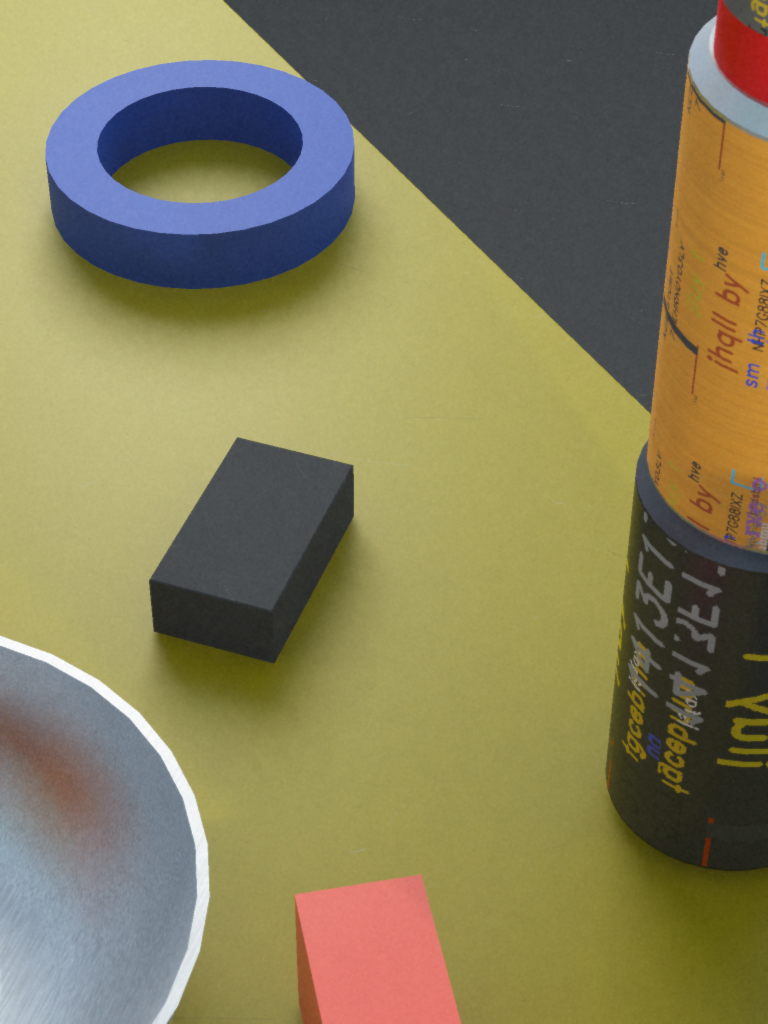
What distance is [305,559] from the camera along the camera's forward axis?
0.709 metres

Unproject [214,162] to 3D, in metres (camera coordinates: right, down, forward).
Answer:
(-0.065, -0.134, 0.897)

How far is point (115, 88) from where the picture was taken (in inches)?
35.08

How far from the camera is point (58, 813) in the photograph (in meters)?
0.639

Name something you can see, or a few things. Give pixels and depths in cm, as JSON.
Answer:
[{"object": "block", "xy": [253, 550], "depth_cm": 70.7}]

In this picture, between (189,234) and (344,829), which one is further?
(189,234)

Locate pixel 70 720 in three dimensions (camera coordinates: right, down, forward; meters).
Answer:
(-0.086, 0.057, 0.640)

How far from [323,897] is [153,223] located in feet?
1.054

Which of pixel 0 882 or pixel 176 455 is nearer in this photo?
pixel 0 882

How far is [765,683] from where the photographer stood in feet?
1.937

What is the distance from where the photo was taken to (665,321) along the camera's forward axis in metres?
0.546

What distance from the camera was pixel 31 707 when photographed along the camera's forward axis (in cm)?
64.6

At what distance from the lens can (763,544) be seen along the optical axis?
55.6cm

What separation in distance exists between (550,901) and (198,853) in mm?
106

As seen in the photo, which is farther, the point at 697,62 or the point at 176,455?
the point at 176,455

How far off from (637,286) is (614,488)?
4.996 ft

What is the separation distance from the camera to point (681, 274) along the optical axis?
52.8 cm

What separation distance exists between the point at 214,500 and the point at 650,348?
150.5cm
